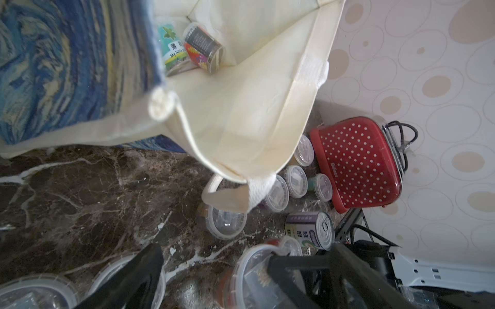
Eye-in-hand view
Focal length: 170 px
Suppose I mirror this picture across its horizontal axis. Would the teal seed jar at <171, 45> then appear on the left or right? left
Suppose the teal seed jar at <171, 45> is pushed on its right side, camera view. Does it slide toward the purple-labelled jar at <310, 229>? no
